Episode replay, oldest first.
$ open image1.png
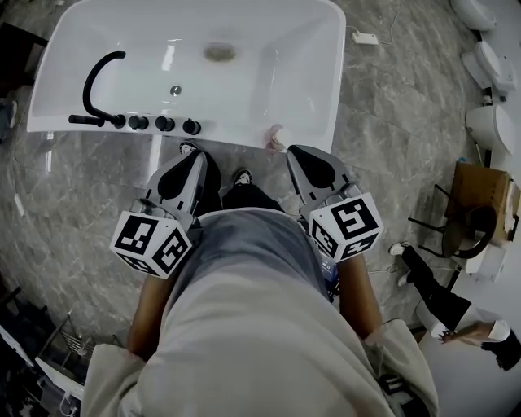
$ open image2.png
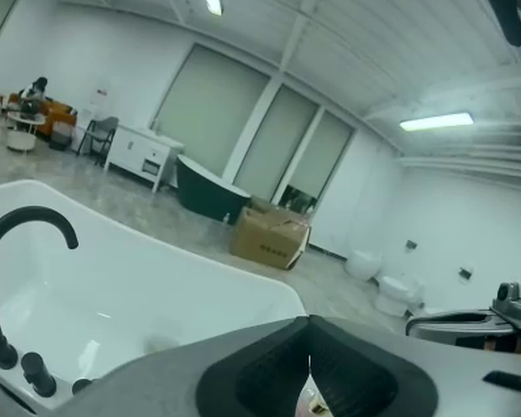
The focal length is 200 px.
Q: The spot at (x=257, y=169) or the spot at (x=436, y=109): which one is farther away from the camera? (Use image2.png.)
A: It would be the spot at (x=257, y=169).
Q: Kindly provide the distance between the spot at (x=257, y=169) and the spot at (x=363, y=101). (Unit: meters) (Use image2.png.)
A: Roughly 2.27 metres.
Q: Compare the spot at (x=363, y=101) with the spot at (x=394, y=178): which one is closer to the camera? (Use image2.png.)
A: I'd say the spot at (x=363, y=101).
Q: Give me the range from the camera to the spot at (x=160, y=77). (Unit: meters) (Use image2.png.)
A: 3.09 metres from the camera.
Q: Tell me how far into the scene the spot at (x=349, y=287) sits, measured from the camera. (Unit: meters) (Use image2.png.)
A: The spot at (x=349, y=287) sits about 2.66 metres away.
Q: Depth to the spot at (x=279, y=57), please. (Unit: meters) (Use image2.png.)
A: It's roughly 2.94 metres from the lens.
